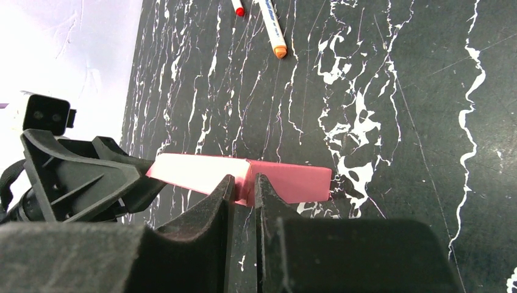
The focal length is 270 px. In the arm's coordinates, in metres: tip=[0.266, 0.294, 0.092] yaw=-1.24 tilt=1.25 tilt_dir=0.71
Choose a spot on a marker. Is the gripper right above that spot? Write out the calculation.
Marker: pixel (278, 46)
Spot straight below the gripper: (287, 183)
Error right in the picture: about -0.035 m
Error up in the picture: about 0.132 m
Picture right, in the arm's axes = (cos(yaw), sin(yaw)) = (cos(-1.24), sin(-1.24)) = (0.325, -0.946)
Picture up, in the arm's axes = (-sin(yaw), cos(yaw)) = (0.946, 0.325)
Move = error right * picture right + error up * picture up = -0.035 * (0.325, -0.946) + 0.132 * (0.946, 0.325) = (0.113, 0.076) m
New position = tip + move = (0.266, 0.294) + (0.113, 0.076) = (0.379, 0.370) m
Length of the move = sqrt(0.113^2 + 0.076^2) = 0.136 m
Lined up (within 0.02 m)? 0.136 >= 0.02, so no
